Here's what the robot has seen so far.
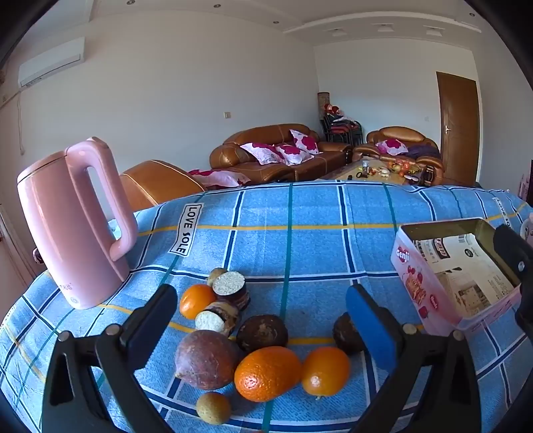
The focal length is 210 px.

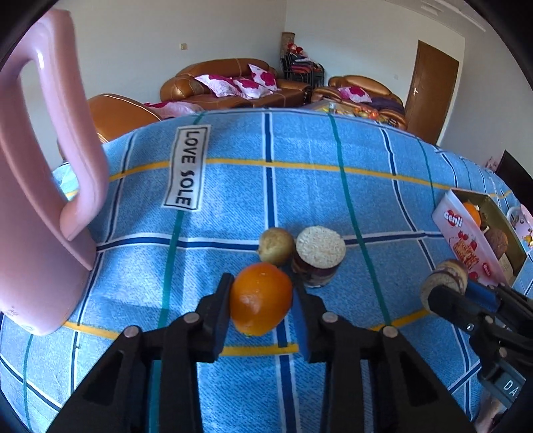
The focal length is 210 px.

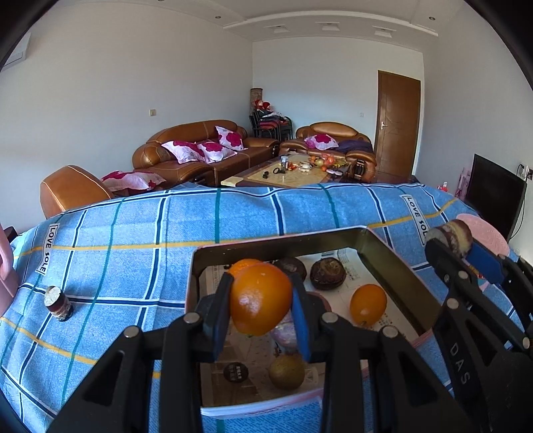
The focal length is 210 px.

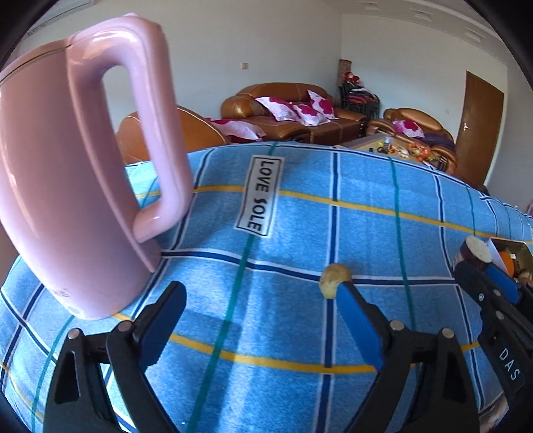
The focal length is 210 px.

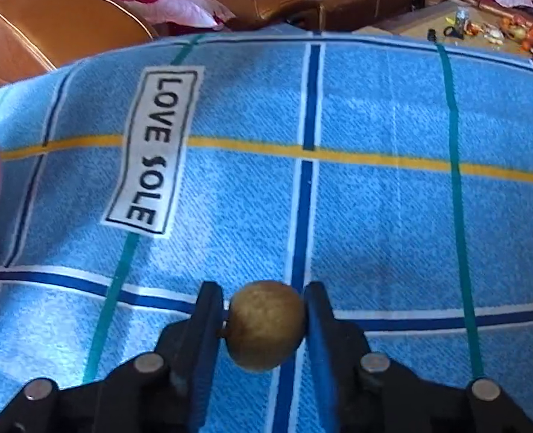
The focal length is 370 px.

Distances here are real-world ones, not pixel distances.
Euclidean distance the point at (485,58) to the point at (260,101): 0.5 ft
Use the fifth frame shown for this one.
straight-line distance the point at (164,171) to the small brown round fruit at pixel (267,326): 0.3 ft
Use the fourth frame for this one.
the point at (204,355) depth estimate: 0.4 ft
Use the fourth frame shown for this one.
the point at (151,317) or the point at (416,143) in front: The point at (151,317)
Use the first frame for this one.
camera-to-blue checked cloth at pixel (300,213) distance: 0.9 ft
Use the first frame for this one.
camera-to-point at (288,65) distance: 9.1 ft
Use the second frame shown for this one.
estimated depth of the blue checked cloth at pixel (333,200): 0.6 ft
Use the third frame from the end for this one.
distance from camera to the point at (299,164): 5.8 ft
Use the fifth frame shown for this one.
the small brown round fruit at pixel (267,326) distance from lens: 0.3 ft
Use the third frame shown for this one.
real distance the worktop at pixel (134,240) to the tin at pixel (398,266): 1.0 ft
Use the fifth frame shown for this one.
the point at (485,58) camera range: 0.6 ft
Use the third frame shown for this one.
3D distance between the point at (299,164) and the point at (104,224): 5.7 ft
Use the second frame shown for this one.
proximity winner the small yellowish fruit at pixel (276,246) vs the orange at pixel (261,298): The orange
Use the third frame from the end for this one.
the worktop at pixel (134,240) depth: 0.8 ft
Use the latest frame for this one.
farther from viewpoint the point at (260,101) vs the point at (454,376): The point at (260,101)
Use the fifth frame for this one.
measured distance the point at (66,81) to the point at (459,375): 0.9 ft
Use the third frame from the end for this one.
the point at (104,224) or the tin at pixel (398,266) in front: The tin at pixel (398,266)
